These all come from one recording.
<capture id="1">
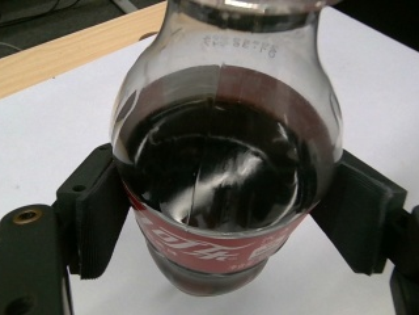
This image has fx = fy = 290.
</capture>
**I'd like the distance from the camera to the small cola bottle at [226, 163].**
7.2 cm

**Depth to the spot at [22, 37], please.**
136.1 cm

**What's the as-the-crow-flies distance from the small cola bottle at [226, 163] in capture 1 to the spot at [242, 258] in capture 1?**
3.1 cm

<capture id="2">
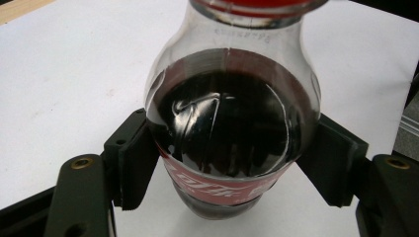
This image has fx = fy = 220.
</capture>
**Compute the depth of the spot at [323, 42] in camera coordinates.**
30.9 cm

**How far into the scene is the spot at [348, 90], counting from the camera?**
26.1 cm

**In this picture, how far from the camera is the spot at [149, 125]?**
8.6 cm

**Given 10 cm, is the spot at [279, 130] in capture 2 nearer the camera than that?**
yes

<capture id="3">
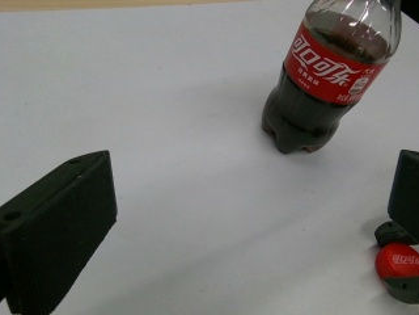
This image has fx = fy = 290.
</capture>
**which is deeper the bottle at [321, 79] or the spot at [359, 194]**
the spot at [359, 194]

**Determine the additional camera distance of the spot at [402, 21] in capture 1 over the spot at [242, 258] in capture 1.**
35.2 cm

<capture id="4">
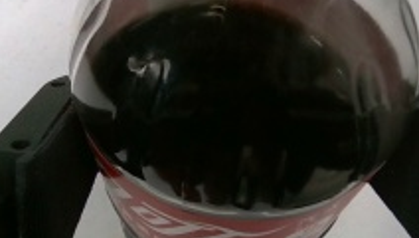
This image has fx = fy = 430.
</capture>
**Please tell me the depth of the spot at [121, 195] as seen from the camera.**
8.7 cm

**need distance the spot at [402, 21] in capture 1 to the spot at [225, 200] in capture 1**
50.9 cm

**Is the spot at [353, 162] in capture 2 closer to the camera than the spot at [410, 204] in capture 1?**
yes

